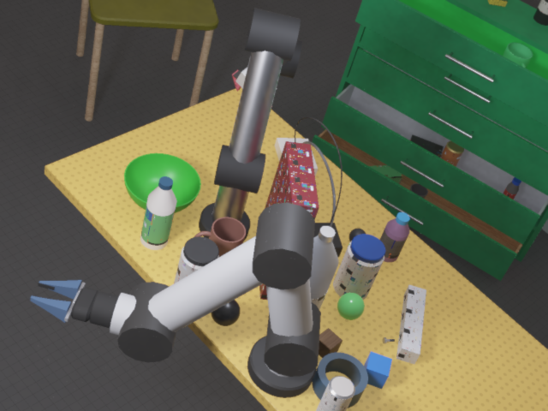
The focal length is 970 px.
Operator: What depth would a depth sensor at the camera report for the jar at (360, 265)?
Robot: 2.11 m
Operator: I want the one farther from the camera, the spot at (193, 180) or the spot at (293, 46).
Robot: The spot at (193, 180)
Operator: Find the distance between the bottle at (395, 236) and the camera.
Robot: 2.25 m
